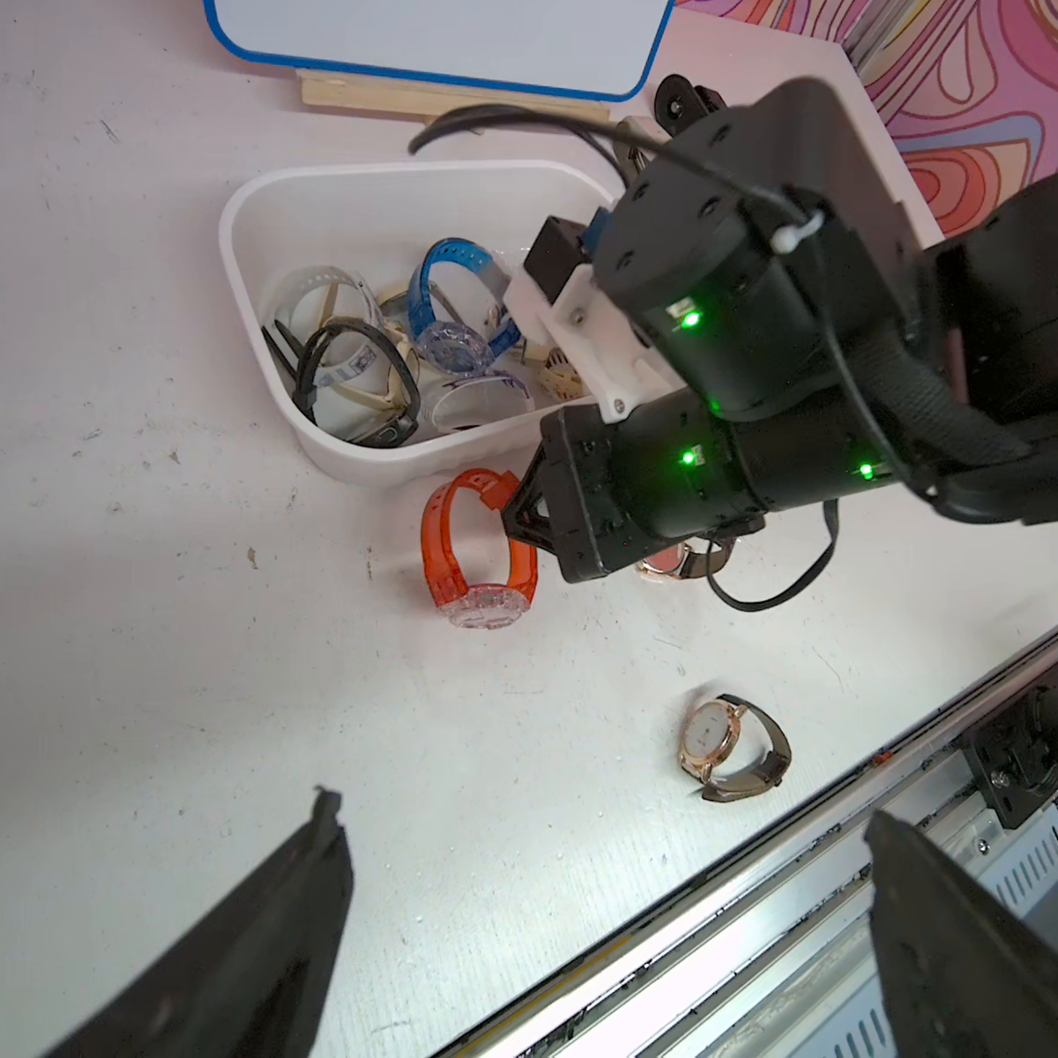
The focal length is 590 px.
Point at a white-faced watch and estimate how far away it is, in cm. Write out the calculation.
Position in the image: (713, 721)
Opposite edges: (701, 704), (762, 792)
Apparent span = sqrt((762 - 701)^2 + (792 - 704)^2) = 107 px
True span ≈ 6.1 cm
Depth = focal length * true span / apparent span = 590 * 6.1 / 107 = 33.6 cm
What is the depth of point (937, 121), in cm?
74.8
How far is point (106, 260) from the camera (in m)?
0.32
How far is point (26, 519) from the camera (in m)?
0.27
